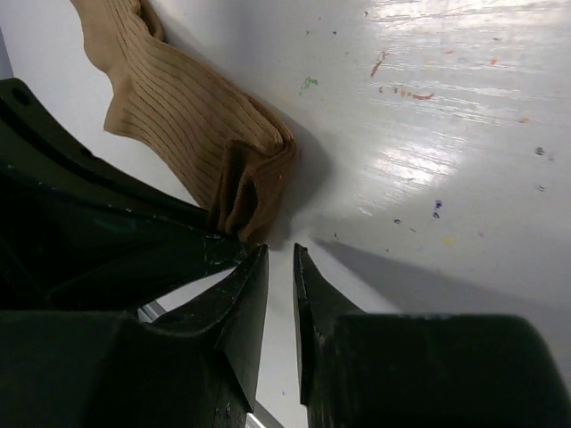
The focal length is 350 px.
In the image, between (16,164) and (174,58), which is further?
(174,58)

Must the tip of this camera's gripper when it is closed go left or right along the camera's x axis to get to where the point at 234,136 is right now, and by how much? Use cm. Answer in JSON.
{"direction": "left", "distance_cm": 2.2}

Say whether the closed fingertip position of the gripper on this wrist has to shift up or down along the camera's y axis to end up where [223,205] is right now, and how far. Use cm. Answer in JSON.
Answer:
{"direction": "up", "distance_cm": 2.1}

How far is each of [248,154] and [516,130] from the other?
9.5cm

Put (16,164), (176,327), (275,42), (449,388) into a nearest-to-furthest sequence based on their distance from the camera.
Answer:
1. (449,388)
2. (176,327)
3. (16,164)
4. (275,42)

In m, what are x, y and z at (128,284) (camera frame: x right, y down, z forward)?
(-0.074, 0.033, 0.157)

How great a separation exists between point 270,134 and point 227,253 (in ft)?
0.187

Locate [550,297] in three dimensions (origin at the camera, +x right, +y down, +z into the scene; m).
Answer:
(0.074, 0.024, 0.099)

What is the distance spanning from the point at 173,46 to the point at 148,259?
0.367ft

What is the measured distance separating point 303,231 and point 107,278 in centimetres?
9.0

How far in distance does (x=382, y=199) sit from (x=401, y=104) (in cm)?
3.4

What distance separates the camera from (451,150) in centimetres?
10.7

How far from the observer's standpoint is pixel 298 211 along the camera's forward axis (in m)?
0.163

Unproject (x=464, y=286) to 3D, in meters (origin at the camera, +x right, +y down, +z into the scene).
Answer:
(0.057, 0.025, 0.116)

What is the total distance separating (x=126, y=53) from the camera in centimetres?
21.7

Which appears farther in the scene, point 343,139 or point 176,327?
point 343,139

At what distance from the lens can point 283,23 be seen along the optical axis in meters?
0.140

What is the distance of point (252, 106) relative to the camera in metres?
0.154

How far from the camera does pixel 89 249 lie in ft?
0.480

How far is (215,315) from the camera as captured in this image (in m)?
0.078

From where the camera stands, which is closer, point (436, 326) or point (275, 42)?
point (436, 326)

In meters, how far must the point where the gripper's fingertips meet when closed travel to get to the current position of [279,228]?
0.029

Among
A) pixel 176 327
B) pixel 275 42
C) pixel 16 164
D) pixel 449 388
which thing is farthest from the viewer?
pixel 275 42

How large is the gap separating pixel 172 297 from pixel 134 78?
18.2cm

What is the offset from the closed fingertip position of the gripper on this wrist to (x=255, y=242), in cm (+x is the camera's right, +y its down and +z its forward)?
(-1.2, -0.4, 1.5)

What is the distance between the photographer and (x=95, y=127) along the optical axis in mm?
328

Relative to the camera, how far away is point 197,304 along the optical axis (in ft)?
0.280
